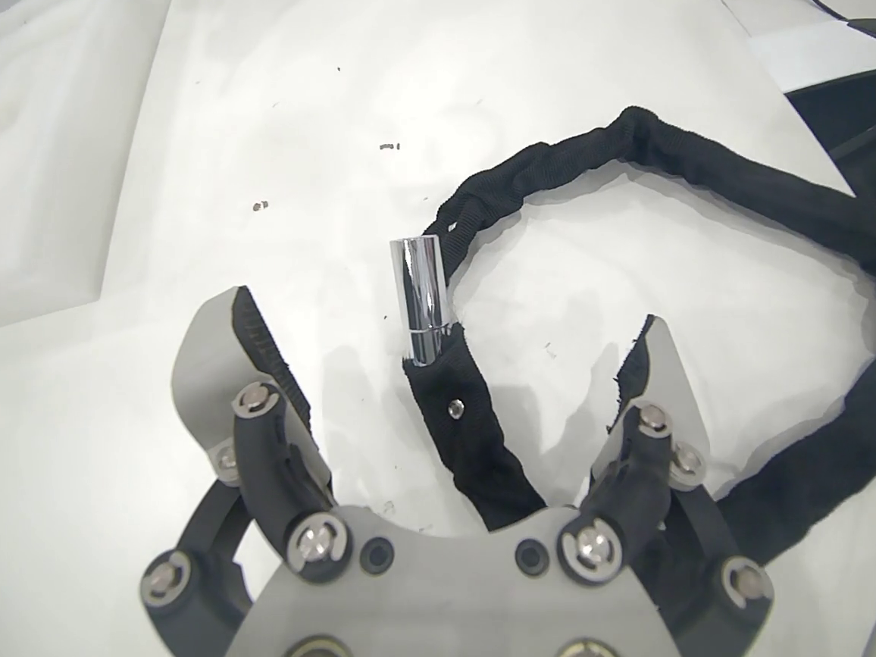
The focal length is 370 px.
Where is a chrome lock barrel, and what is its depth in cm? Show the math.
Pixel: (419, 297)
Endpoints: (415, 237), (433, 361)
Size in pixels = sqrt((433 - 415)**2 + (361 - 237)**2) = 125 px
Actual size ~ 4.3 cm
Depth = focal length * actual size / size in pixels = 370 * 4.3 / 125 = 12.7 cm
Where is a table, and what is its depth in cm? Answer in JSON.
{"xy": [525, 46], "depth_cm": 21.2}
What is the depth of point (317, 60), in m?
0.234
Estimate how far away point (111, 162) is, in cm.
22.5
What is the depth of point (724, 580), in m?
0.061
